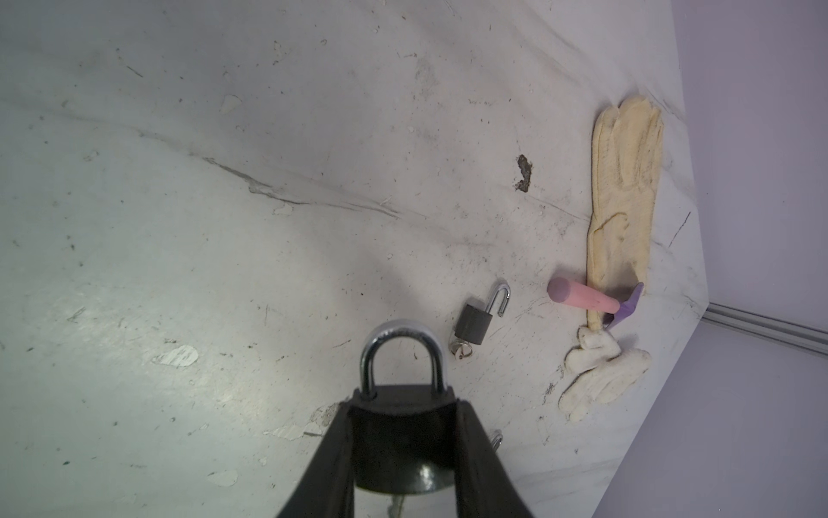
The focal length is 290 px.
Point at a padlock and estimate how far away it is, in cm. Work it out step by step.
Position in the image: (472, 322)
Edges: (451, 352), (506, 283)
Size in the image = sqrt((506 - 451)^2 + (352 - 283)^2) = 88 px
True size ≈ 7.9 cm
Distance = focal length * true size / size in the image = 290 * 7.9 / 88 = 26.0 cm
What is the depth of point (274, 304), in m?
0.180
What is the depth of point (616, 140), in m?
0.305
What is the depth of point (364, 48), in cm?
17.6
